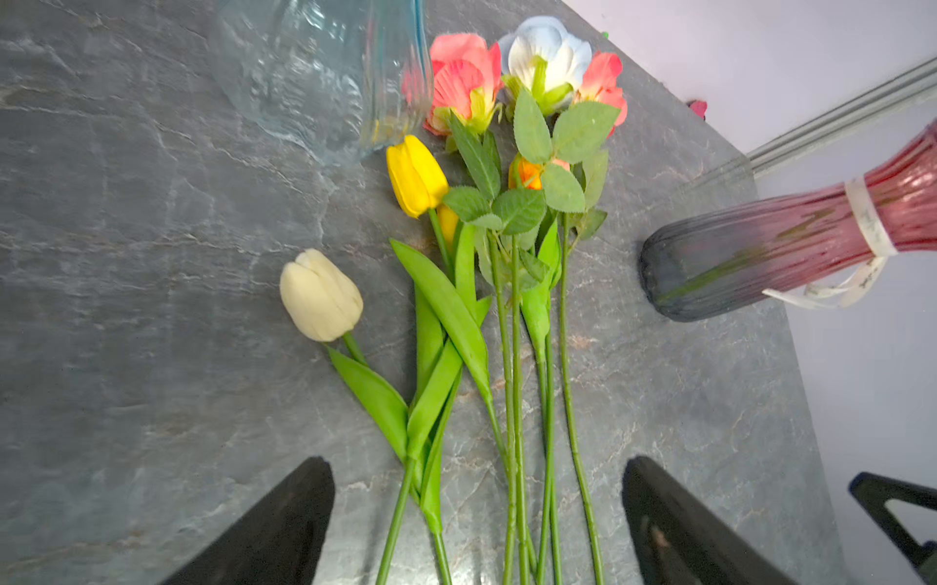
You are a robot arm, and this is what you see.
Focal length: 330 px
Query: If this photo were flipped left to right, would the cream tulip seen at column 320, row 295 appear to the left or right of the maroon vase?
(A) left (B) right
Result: (B) right
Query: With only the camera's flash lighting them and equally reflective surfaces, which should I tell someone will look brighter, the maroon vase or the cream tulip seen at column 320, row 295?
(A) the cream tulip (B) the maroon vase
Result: (A) the cream tulip
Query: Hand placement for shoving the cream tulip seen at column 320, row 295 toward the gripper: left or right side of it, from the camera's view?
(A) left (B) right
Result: (A) left
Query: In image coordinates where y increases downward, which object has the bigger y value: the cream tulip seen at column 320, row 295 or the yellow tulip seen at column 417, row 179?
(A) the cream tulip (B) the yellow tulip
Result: (A) the cream tulip
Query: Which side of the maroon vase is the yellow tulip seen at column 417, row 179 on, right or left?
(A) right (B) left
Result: (B) left
